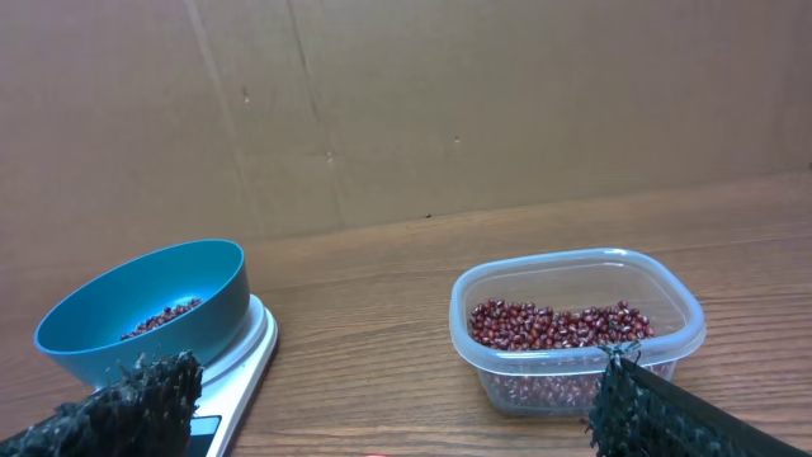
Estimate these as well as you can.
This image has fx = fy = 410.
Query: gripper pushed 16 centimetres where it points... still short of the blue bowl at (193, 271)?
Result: yep
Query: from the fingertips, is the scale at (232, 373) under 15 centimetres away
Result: nope
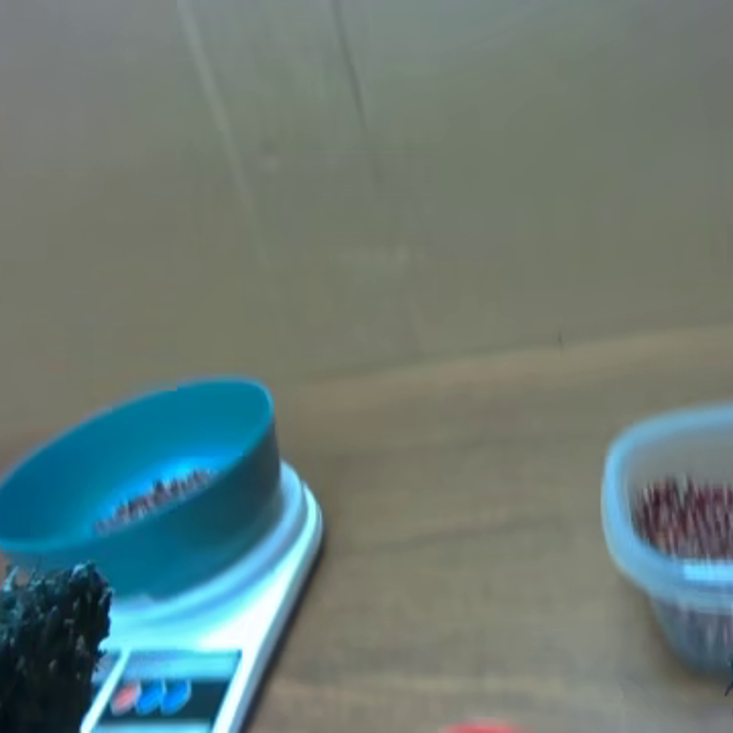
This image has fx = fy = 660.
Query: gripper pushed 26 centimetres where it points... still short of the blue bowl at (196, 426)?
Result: yep
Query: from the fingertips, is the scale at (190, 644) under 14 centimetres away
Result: nope
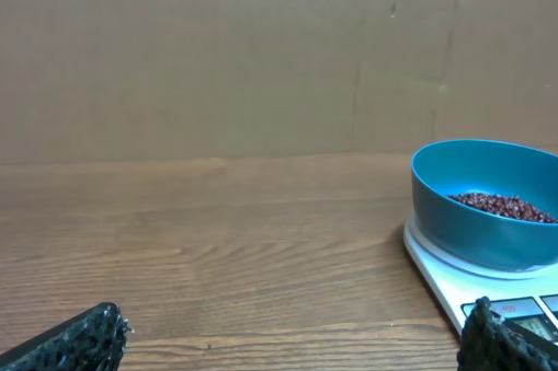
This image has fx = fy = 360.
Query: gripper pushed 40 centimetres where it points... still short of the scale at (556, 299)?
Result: nope
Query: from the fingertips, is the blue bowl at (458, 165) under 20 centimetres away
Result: nope
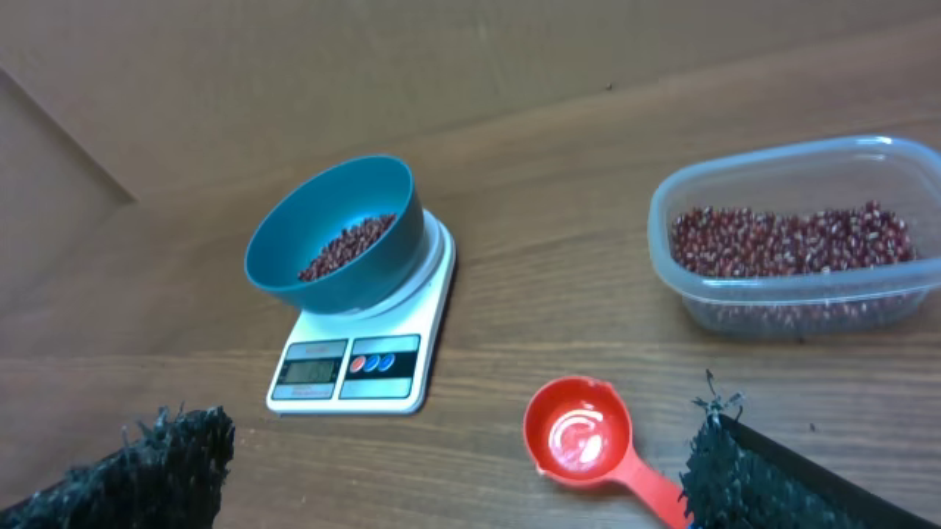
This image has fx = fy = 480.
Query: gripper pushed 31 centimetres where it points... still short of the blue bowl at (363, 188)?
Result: yep
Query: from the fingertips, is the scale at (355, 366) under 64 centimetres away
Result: yep
